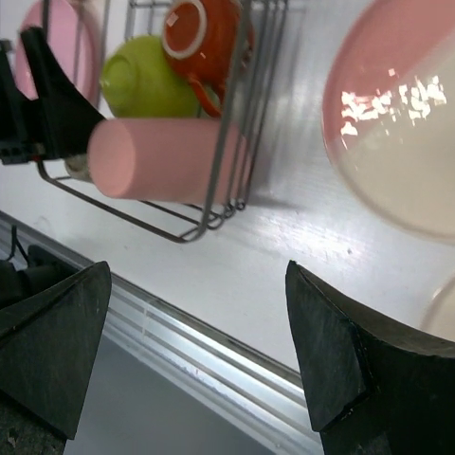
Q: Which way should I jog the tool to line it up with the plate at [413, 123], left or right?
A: I'm going with right.
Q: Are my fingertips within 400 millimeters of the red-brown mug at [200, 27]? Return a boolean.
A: True
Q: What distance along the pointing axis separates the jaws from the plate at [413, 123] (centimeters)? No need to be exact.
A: I'd say 17 centimeters.
